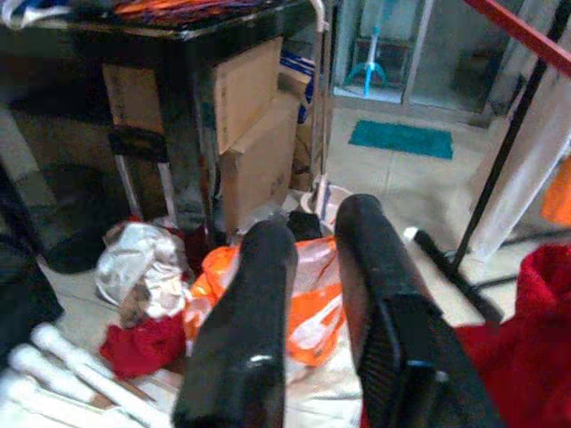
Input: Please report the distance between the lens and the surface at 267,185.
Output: 41.9 inches
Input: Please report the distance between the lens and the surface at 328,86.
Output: 42.6 inches
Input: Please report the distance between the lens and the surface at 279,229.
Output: 3.7 inches
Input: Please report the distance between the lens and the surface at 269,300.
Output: 2.6 inches
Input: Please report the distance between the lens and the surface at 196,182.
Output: 30.7 inches
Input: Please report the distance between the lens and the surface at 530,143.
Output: 31.0 inches
